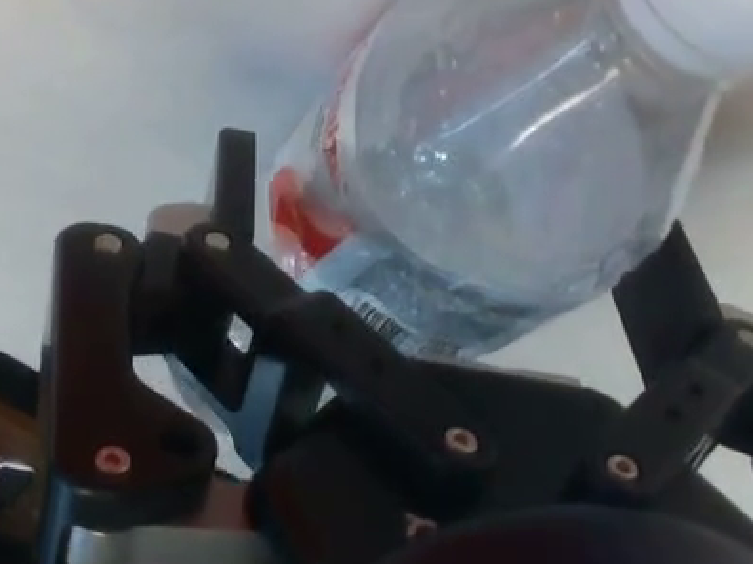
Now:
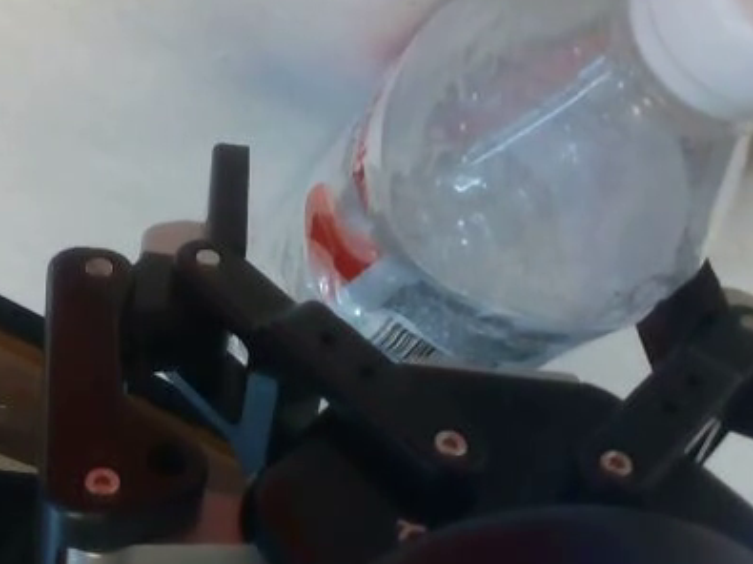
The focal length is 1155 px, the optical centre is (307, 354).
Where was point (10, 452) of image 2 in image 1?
out of view
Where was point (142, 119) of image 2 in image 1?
[92, 115]
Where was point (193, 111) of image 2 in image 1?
[146, 106]
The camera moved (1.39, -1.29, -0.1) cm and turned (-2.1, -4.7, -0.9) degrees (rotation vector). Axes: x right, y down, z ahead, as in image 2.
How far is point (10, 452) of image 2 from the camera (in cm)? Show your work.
Same point in image 1: out of view, so can't triangulate
Depth ~ 121.2 cm
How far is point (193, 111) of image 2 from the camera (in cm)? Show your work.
Same point in image 1: (146, 106)
Lens distortion: small
Corrected for the turn = (146, 106) rotated by (2.1, 4.7, 0.9) degrees = (245, 62)
Shift in x = 245 - 193 = 52 px
Pixels from centre = 245 - 307 = -62 px
Depth = (focal length * move right - pixels from centre * move ahead) / shift = (1155 * 1.39 - (-62) * (-0.1)) / 52 = (1605.45 - 6.2) / 52 = 1599.25 / 52 = 30.8 cm
